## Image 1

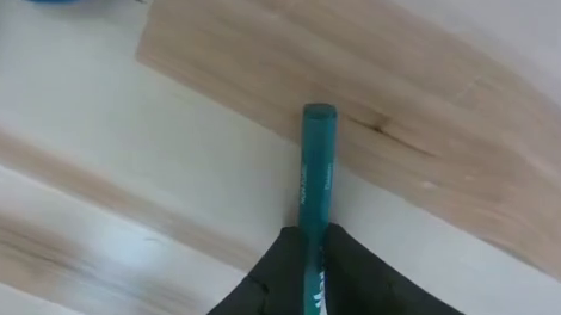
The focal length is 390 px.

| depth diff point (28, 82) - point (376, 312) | 20mm. |
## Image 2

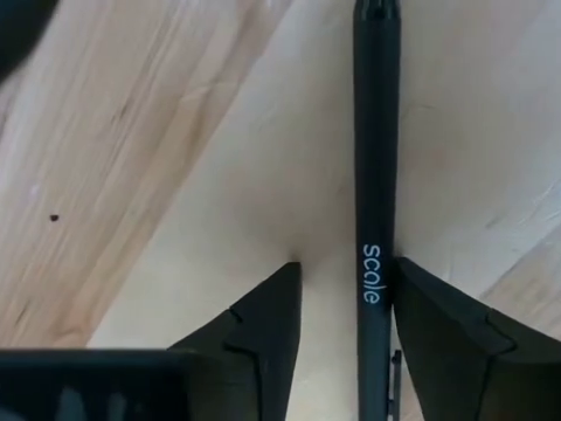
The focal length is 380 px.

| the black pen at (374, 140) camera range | 77mm. |
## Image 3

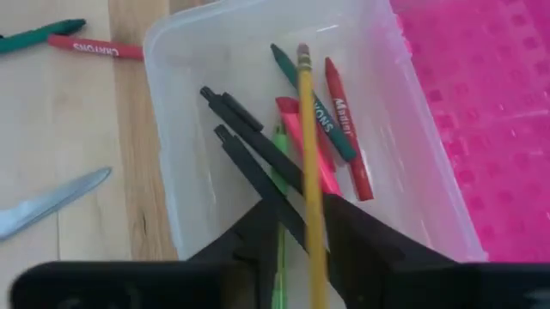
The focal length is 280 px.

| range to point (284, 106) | 164mm. |
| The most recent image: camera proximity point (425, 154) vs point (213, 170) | Point (425, 154). |
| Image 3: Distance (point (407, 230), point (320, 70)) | 108mm. |
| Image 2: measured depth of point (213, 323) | 70mm. |
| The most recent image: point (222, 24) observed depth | 161mm. |
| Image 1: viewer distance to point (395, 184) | 94mm. |
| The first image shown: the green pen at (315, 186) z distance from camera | 90mm. |
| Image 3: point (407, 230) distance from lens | 156mm. |
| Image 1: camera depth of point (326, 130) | 84mm. |
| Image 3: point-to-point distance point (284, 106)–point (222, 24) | 60mm. |
